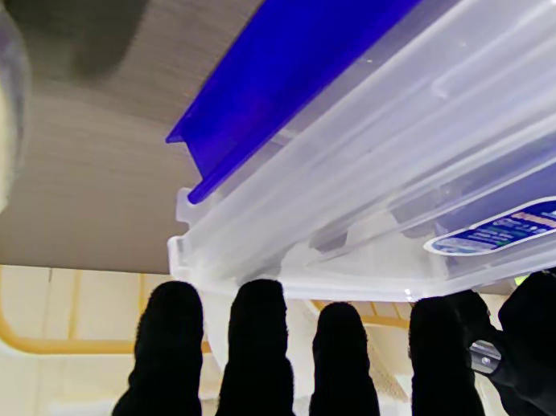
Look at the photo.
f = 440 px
Given 200 millimetres, is the point at <56, 2> nearer the camera than that?
A) Yes
B) No
Answer: A)
Camera-to-point at <220, 278> range?
A) 122 millimetres
B) 248 millimetres
C) 504 millimetres
D) 60 millimetres
Answer: A)
Does the point at <144, 265> fall at a range of less than 500 millimetres from the camera?
A) Yes
B) No
Answer: A)
